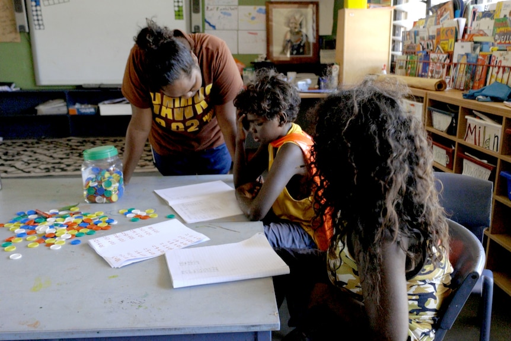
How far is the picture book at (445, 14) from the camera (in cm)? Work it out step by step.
Opposite edges: (452, 0), (435, 24)
Real size ≈ 19.0 cm
Size in pixels = √((452 − 435)² + (24 − 0)²) = 29 px
Focal length ≈ 430 px
Distance = focal length × real size ÷ size in pixels = 430 × 19.0 ÷ 29 = 281.7 cm
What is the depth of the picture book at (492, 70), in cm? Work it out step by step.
Opposite edges: (495, 50), (490, 84)
Real size ≈ 17.6 cm
Size in pixels = √((495 − 490)² + (84 − 50)²) = 34 px
Distance = focal length × real size ÷ size in pixels = 430 × 17.6 ÷ 34 = 222.6 cm
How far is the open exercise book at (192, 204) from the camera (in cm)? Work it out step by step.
Opposite edges: (154, 191), (242, 213)
Real size ≈ 31.1 cm
Size in pixels = √((242 − 154)² + (213 − 191)²) = 91 px
Distance = focal length × real size ÷ size in pixels = 430 × 31.1 ÷ 91 = 147.0 cm
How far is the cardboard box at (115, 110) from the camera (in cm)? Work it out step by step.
Opposite edges: (98, 109), (131, 109)
Real size ≈ 34.7 cm
Size in pixels = 131 − 98 = 33 px
Distance = focal length × real size ÷ size in pixels = 430 × 34.7 ÷ 33 = 452.2 cm
